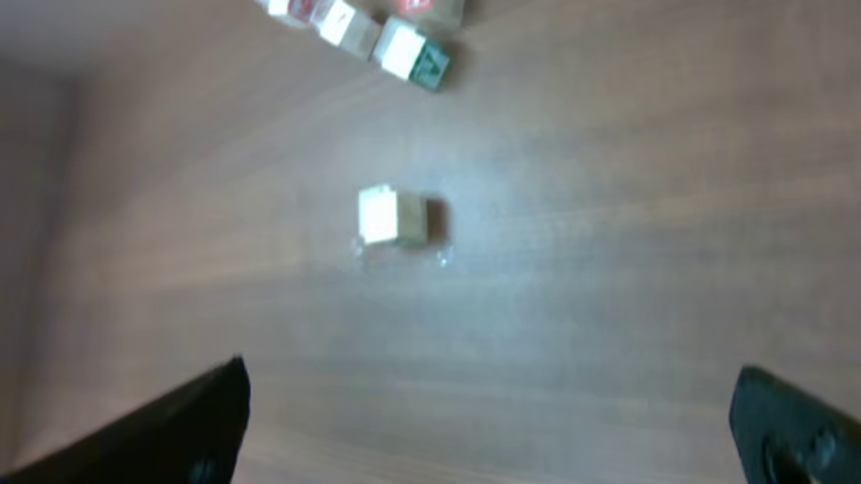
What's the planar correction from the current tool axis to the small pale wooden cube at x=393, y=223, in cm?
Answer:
left: 6.1 cm / down: 6.9 cm
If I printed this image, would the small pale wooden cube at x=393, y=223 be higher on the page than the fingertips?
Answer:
yes
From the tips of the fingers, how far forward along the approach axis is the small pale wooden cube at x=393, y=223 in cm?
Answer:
20.6 cm
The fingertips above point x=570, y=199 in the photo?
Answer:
no
